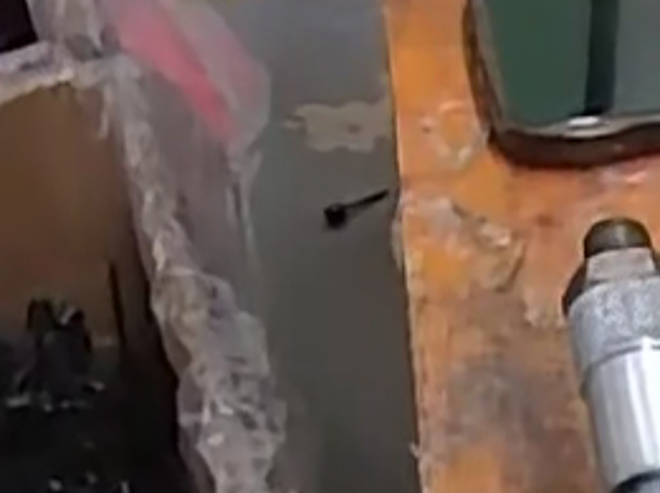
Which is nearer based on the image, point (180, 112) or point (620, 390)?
point (620, 390)

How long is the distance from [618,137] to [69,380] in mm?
599

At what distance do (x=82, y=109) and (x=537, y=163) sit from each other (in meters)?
0.483

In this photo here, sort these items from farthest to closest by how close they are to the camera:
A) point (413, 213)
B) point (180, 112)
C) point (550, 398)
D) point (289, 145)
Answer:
point (289, 145)
point (180, 112)
point (413, 213)
point (550, 398)

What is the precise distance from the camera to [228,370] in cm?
70.4

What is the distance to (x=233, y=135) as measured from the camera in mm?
983

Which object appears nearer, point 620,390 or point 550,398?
point 620,390

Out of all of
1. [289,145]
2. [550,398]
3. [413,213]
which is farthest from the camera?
[289,145]

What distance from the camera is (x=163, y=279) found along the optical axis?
2.479 ft

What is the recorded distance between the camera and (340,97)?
1481mm

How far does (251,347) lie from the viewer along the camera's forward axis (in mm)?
711

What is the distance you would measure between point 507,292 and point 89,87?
19.68 inches

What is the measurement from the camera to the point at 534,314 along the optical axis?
378 mm

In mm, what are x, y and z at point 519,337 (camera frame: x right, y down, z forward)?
(46, 22, 373)

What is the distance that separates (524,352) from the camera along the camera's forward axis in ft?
1.208

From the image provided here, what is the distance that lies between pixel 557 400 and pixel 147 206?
1.459ft

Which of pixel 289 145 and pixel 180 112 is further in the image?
pixel 289 145

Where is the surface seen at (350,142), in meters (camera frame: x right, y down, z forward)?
(0.018, -0.094, 1.402)

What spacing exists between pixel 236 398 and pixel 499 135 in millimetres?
312

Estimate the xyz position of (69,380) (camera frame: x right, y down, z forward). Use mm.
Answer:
(-153, 79, 943)

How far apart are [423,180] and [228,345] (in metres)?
0.320

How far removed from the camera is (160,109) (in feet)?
2.785

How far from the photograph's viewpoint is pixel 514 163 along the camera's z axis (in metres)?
0.409
